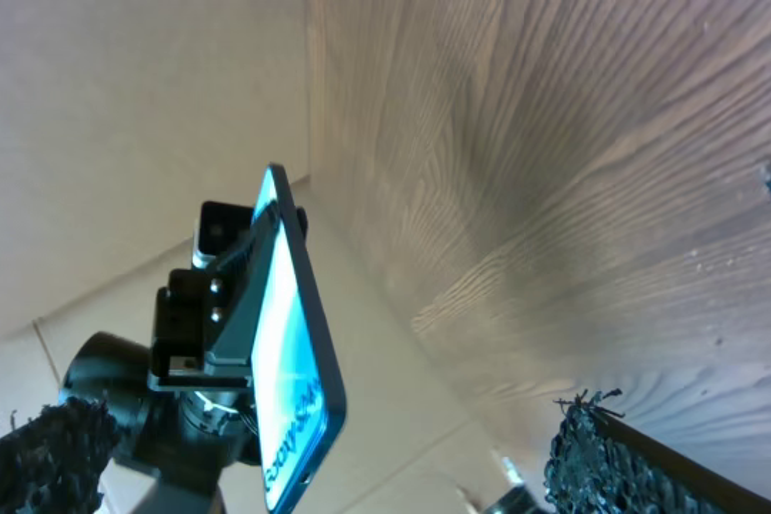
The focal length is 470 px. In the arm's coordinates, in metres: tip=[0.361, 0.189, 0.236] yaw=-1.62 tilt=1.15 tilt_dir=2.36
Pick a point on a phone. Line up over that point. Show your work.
Phone: pixel (299, 386)
Going straight down, the gripper lands: right of the picture
Error right in the picture ~ -0.020 m
Error up in the picture ~ -0.066 m
Picture right, in the arm's axes = (cos(yaw), sin(yaw)) = (cos(-1.62), sin(-1.62)) = (-0.049, -0.999)
Picture up, in the arm's axes = (-sin(yaw), cos(yaw)) = (0.999, -0.049)
Move = error right * picture right + error up * picture up = -0.020 * (-0.049, -0.999) + (-0.066) * (0.999, -0.049) = (-0.065, 0.023) m
New position = tip + move = (0.361, 0.189) + (-0.065, 0.023) = (0.296, 0.212) m
Length of the move = sqrt((-0.065)**2 + 0.023**2) = 0.069 m
Lined up before the move (within 0.02 m)? 0.069 >= 0.02, so no
